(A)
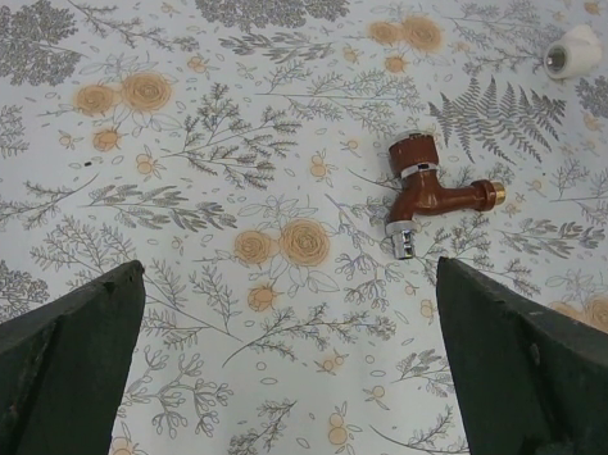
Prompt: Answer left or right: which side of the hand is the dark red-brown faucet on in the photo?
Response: Right

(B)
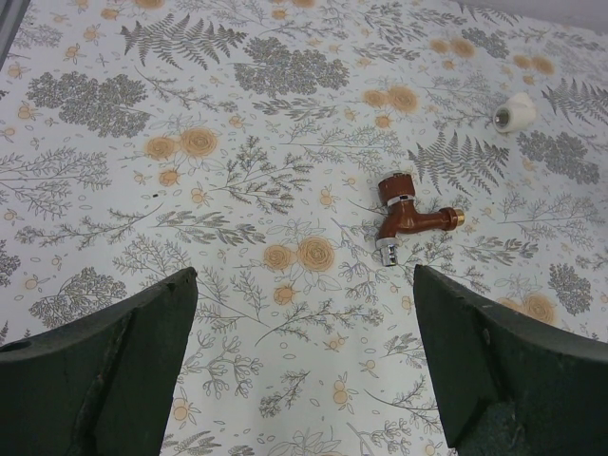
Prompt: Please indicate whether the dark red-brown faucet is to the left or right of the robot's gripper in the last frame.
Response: Right

